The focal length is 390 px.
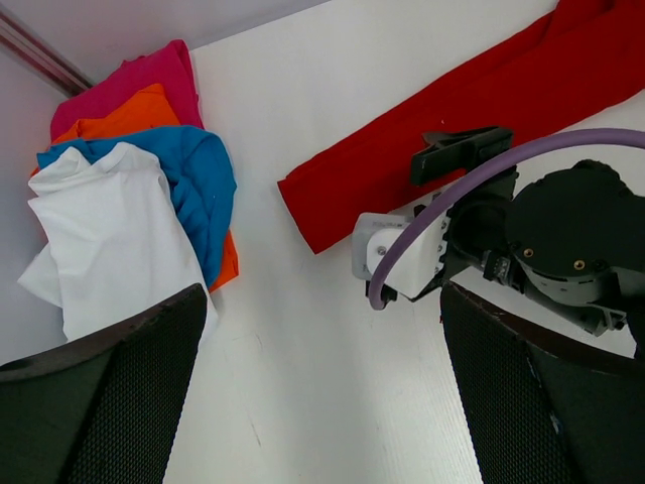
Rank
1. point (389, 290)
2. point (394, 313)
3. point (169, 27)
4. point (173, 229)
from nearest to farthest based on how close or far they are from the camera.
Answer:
point (389, 290) → point (173, 229) → point (394, 313) → point (169, 27)

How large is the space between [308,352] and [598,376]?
0.363 meters

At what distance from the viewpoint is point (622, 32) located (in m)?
0.407

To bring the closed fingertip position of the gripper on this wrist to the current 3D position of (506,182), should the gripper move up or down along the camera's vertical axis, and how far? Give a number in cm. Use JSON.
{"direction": "up", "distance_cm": 6.4}

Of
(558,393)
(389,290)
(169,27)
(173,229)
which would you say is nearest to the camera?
(558,393)

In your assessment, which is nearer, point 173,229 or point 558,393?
point 558,393

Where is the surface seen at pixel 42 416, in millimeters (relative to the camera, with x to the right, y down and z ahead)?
(-47, 29, 65)

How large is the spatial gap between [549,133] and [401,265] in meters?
0.280

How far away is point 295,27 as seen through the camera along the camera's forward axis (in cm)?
50.5

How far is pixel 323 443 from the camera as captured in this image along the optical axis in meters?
0.388

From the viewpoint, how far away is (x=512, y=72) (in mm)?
427

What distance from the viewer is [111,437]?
0.085 m

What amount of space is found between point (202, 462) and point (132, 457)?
0.365 metres

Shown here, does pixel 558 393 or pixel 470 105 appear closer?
pixel 558 393

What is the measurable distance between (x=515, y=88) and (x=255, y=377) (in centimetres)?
41.8

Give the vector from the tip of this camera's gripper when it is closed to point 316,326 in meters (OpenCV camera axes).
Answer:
(-0.008, 0.068, 0.266)

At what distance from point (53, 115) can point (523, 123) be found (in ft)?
1.862

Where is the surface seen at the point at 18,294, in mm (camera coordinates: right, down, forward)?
(-304, 49, 385)

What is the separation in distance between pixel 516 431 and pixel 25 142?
1.800 ft

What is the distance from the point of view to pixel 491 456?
4.17 inches

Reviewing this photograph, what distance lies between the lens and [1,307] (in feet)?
1.193

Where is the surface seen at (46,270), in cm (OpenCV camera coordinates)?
(-28.2, 2.6, 39.4)

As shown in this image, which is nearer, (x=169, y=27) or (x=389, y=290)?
(x=389, y=290)

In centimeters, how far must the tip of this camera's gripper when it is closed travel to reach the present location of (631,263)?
13.3

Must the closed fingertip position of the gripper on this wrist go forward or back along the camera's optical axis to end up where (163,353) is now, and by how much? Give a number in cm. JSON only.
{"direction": "back", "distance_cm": 3.7}

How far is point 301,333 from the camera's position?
1.365 ft

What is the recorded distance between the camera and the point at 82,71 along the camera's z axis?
1.739ft
